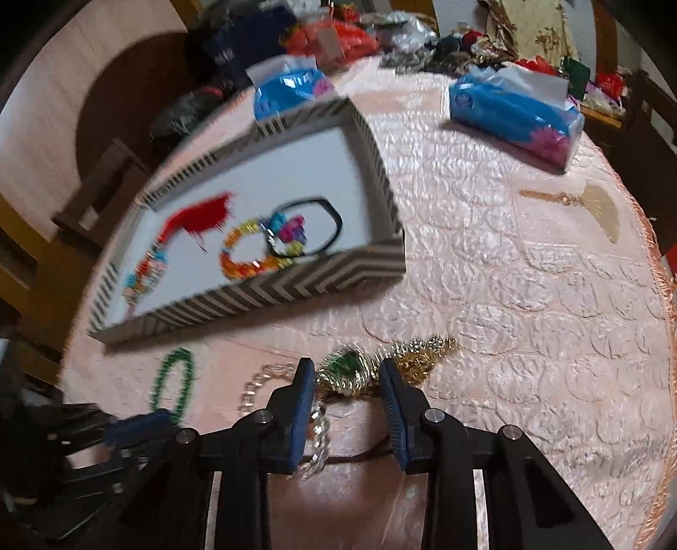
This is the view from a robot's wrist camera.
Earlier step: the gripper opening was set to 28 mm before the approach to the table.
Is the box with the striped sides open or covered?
The box is open at the top.
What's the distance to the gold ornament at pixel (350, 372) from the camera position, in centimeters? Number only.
13
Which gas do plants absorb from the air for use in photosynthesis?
Plants absorb carbon dioxide for photosynthesis.
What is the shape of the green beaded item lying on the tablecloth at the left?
An elongated oval loop.
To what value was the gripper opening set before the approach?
The gripper opening was set to 28 mm.
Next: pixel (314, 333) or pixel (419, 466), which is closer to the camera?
pixel (419, 466)
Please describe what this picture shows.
A robotic gripper is positioned over shiny accessories on a pink, textured tablecloth, with a shallow box of colourful trinkets and two blue packets of tissues farther back.
